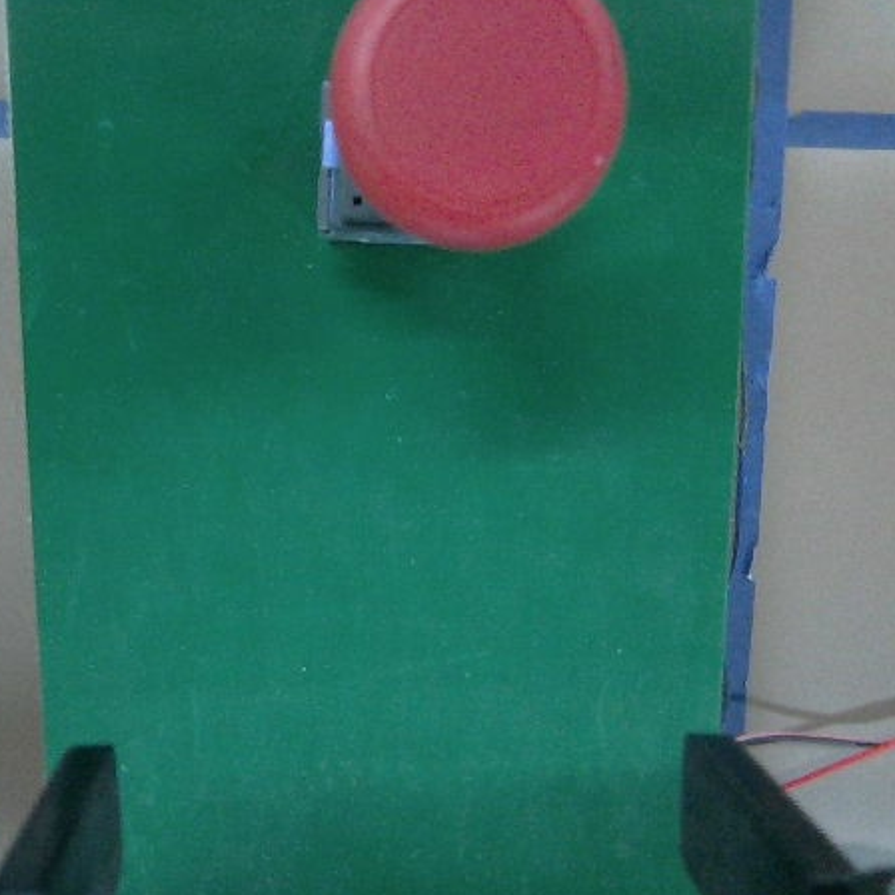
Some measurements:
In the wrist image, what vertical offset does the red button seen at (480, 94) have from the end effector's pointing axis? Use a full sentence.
In the wrist view, the vertical jog that puts the tool tip in line with the red button seen at (480, 94) is 11 centimeters up.
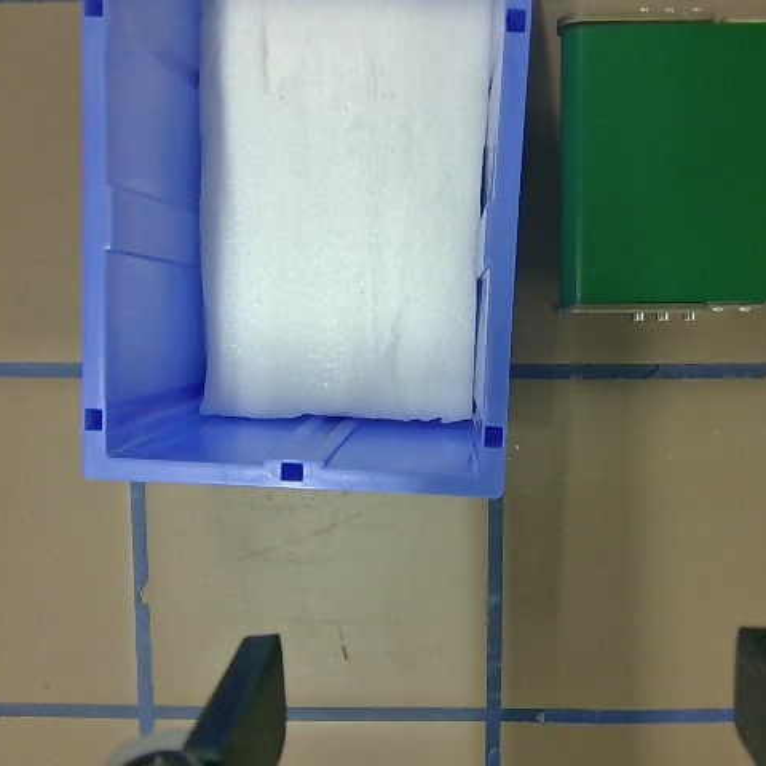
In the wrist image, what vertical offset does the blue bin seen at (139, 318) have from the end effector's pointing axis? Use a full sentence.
In the wrist view, the vertical jog that puts the tool tip in line with the blue bin seen at (139, 318) is 7 centimeters up.
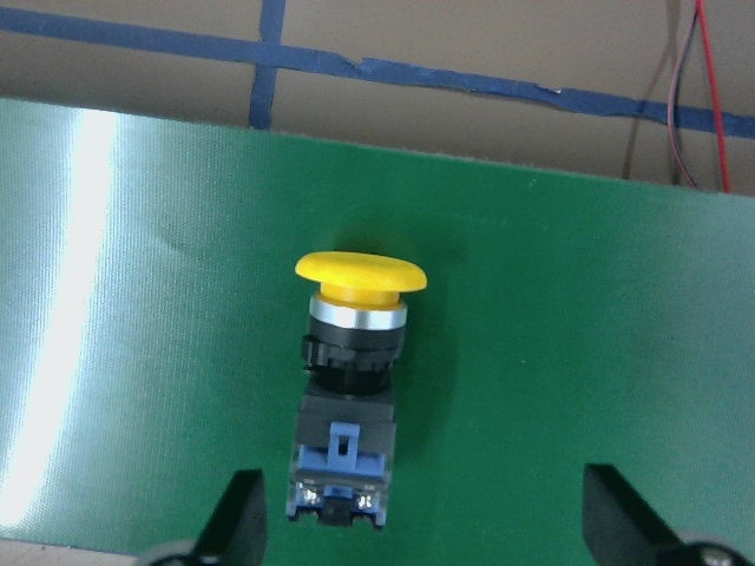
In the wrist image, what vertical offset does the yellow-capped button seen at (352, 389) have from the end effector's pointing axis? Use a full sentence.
In the wrist view, the vertical jog that puts the tool tip in line with the yellow-capped button seen at (352, 389) is 3 centimeters up.
